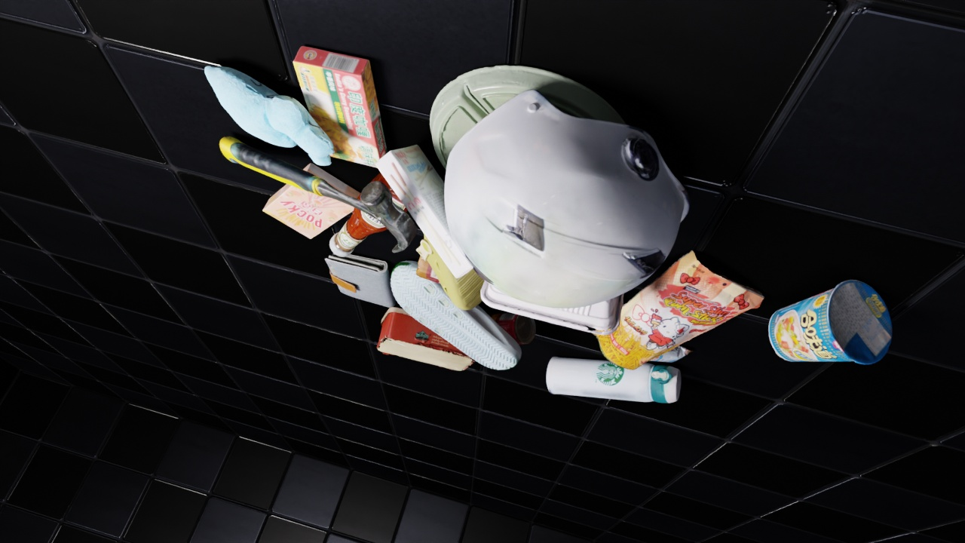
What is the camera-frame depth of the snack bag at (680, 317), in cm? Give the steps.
Edges: (605, 357), (746, 287)
Physical size across the view ≈ 21.1 cm
Size in the image = √((746 - 605)² + (357 - 287)²) = 157 px
Focal length ≈ 690 px
Depth = focal length × physical size / size in the image = 690 × 21.1 / 157 = 92.7 cm
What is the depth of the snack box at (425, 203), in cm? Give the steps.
Edges: (390, 150), (472, 269)
Physical size across the view ≈ 16.4 cm
Size in the image = √((472 - 390)² + (269 - 150)²) = 145 px
Depth = focal length × physical size / size in the image = 690 × 16.4 / 145 = 78.0 cm
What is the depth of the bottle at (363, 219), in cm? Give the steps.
Edges: (332, 253), (401, 202)
Physical size across the view ≈ 11.2 cm
Size in the image = √((401 - 332)² + (253 - 202)²) = 86 px
Depth = focal length × physical size / size in the image = 690 × 11.2 / 86 = 89.9 cm
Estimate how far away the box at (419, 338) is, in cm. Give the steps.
Edges: (378, 338), (473, 361)
Physical size across the view ≈ 17.3 cm
Size in the image = √((473 - 378)² + (361 - 338)²) = 98 px
Depth = focal length × physical size / size in the image = 690 × 17.3 / 98 = 121.8 cm
